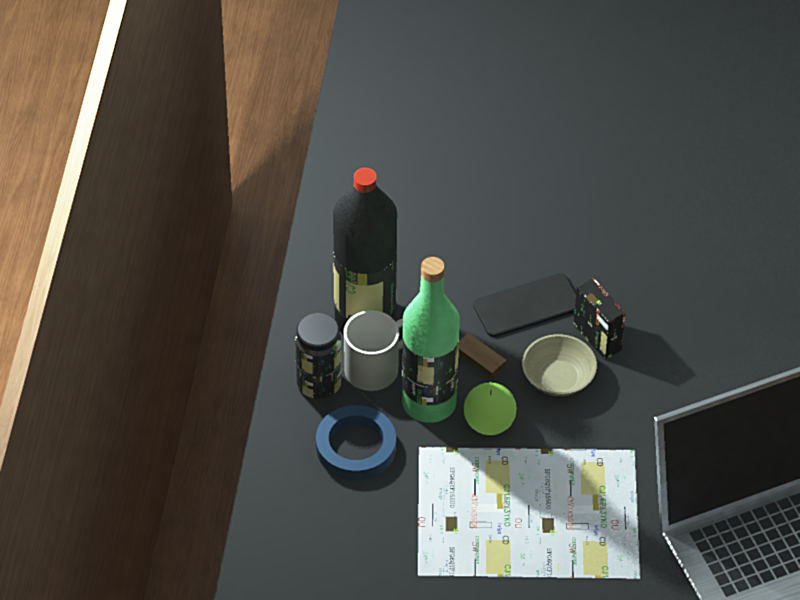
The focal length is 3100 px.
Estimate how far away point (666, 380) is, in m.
4.36
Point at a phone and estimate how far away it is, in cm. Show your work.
Position in the image: (526, 305)
Edges: (480, 319), (573, 290)
Apparent size = sqrt((573 - 480)^2 + (319 - 290)^2) = 97 px
Physical size: about 14.3 cm
Depth = focal length * physical size / apparent size = 3100 * 14.3 / 97 = 457.0 cm
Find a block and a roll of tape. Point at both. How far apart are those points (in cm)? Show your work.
Block: at (481, 356), depth: about 436.0 cm
Roll of tape: at (356, 466), depth: about 423.2 cm
Gap in the image plane: about 22.8 cm
Depth gap = 436.0 - 423.2 = 12.8 cm
Total distance = sqrt(gap in the image plane^2 + depth gap^2) = sqrt(22.8^2 + 12.8^2) = 26.1 cm
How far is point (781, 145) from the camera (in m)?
4.63
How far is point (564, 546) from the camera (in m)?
4.18
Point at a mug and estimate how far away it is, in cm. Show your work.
Position in the image: (371, 350)
Edges: (373, 311), (373, 390)
Apparent size = 390 - 311 = 79 px
Physical size: about 11.0 cm
Depth = focal length * physical size / apparent size = 3100 * 11.0 / 79 = 431.6 cm
